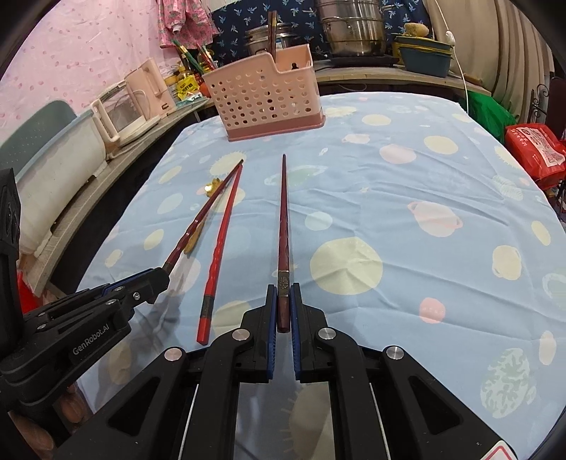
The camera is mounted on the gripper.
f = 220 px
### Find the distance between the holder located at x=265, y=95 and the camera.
30.2cm

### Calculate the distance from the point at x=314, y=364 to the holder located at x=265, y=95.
36.6cm

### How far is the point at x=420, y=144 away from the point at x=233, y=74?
30.5cm

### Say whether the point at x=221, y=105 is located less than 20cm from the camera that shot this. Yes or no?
No

